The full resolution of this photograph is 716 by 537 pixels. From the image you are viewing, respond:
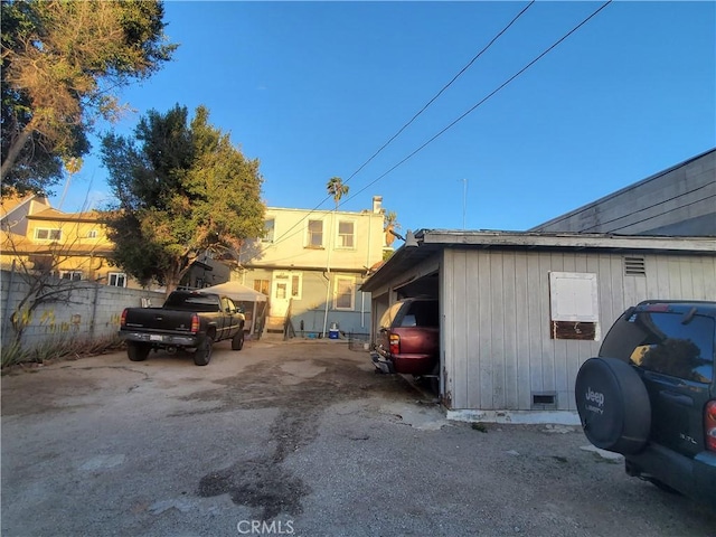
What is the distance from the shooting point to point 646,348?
3.41 m

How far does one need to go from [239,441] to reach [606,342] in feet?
13.7

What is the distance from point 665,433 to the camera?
3.01 m

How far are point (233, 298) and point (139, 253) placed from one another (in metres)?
3.84

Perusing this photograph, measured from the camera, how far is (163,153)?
14.9 meters

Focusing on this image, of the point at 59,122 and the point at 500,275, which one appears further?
the point at 59,122

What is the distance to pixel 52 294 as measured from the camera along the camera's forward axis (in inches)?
385

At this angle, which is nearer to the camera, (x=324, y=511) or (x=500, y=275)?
(x=324, y=511)

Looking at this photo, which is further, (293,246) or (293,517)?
(293,246)

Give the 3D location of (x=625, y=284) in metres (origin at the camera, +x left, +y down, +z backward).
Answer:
(-4.50, 0.27, -6.94)

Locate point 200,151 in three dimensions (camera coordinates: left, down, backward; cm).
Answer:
(581, -432, -1526)

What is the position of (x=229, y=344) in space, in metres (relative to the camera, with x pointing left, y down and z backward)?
(5.07, 2.99, -16.36)

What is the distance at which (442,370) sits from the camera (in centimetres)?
670

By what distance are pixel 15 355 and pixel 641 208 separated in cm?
1422

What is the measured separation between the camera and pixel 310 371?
410 inches

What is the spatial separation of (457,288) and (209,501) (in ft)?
15.2

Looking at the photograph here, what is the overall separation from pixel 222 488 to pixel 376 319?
1215 centimetres

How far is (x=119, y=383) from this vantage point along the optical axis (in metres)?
8.12

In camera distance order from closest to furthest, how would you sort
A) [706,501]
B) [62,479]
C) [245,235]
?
[706,501] → [62,479] → [245,235]

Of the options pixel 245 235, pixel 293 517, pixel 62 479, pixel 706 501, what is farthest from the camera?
pixel 245 235

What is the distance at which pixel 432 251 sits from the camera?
7430mm

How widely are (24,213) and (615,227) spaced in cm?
2872

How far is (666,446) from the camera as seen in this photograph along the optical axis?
298cm
